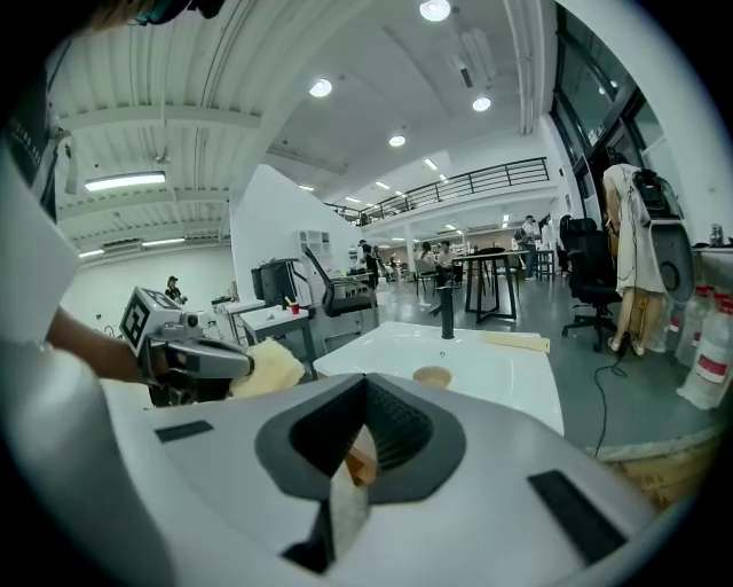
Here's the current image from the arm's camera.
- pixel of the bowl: (433, 376)
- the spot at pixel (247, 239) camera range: 2.64 meters
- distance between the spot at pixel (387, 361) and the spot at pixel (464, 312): 2.10 meters
